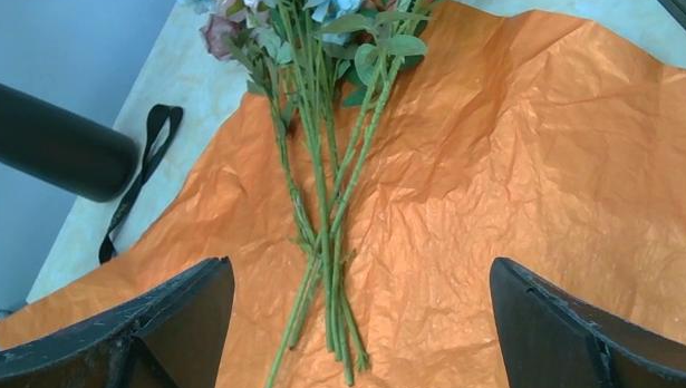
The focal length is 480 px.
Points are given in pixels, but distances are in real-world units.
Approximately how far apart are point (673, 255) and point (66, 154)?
0.623m

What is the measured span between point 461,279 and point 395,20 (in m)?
0.206

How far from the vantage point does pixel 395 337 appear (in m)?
0.336

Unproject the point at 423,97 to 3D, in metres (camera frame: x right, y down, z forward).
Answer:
(0.067, -0.079, 0.396)

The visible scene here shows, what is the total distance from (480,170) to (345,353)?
164 millimetres

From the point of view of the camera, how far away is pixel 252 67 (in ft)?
1.771

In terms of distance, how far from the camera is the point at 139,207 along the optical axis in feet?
2.022

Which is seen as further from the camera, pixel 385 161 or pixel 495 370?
pixel 385 161

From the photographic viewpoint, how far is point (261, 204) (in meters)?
0.470

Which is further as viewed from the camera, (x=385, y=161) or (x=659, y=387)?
(x=385, y=161)

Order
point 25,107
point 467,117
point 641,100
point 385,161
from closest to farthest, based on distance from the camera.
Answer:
point 641,100, point 467,117, point 385,161, point 25,107

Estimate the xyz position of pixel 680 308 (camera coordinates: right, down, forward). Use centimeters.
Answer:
(17.5, 5.9, 23.7)

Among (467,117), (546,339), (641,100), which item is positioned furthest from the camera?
(467,117)

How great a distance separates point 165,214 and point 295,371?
0.274 meters

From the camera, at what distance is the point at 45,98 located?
734mm

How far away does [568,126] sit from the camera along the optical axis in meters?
0.291

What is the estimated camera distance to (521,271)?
12.5 cm

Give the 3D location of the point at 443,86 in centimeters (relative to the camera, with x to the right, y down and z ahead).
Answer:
(8.1, -8.7, 38.6)

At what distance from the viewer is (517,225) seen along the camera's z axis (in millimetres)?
296

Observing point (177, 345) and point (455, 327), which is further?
point (455, 327)

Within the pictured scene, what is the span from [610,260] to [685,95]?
0.108 m

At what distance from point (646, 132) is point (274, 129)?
0.321 meters

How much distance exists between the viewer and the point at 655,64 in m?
0.284
